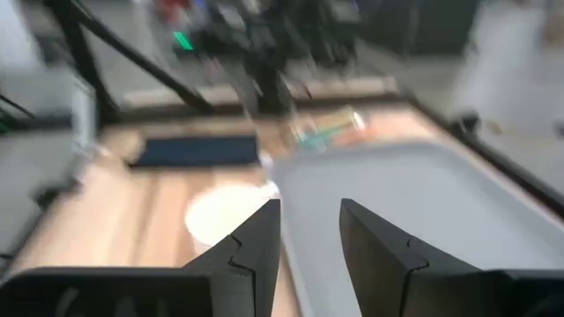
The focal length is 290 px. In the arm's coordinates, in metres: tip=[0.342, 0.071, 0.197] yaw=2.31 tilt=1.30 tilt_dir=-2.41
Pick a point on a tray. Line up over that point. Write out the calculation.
Tray: at (427, 188)
Spot straight below the gripper: below the picture
Gap right in the picture ≈ 0.226 m
Gap up in the picture ≈ 0.264 m
Picture right, in the arm's axes = (cos(yaw), sin(yaw)) = (cos(2.31), sin(2.31)) = (-0.674, 0.739)
Picture up, in the arm's axes = (-sin(yaw), cos(yaw)) = (-0.739, -0.674)
Move = gap right · picture right + gap up · picture up = 0.226 · (-0.674, 0.739) + 0.264 · (-0.739, -0.674) = (-0.347, -0.011) m
New position = tip + move = (0.342, 0.071) + (-0.347, -0.011) = (-0.005, 0.060) m
Distance to move = √((-0.347)² + (-0.011)²) = 0.347 m
Lined up to begin with (within 0.02 m)? 0.347 ≥ 0.02, so no
